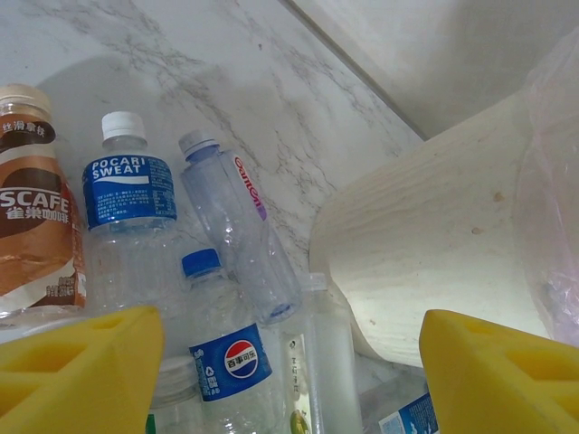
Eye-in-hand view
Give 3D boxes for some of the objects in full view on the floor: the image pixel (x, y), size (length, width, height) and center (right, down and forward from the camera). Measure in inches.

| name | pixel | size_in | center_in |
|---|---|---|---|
| clear plastic bottle | [232, 213] | [7.2, 1.8, 2.1] | [-2.0, 0.4, 12.7] |

